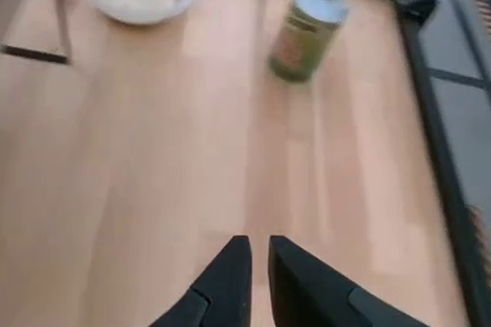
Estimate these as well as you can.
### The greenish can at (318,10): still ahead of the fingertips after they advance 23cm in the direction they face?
Yes.

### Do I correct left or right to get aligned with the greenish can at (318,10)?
I'm going with right.

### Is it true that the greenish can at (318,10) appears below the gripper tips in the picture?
No.

